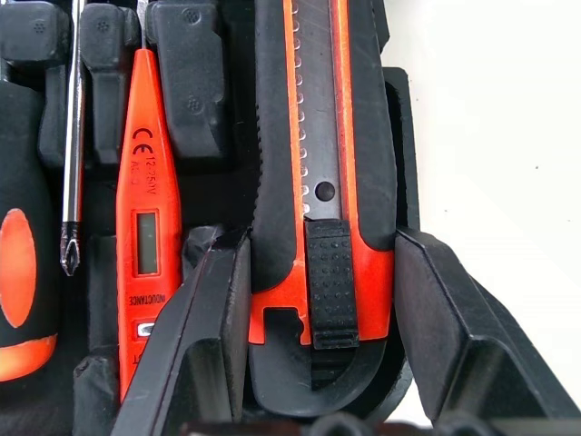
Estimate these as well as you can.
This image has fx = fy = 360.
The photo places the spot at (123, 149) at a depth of 10.7 cm.
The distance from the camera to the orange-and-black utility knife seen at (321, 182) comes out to 10.0 cm.
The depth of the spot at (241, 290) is 8.1 cm.
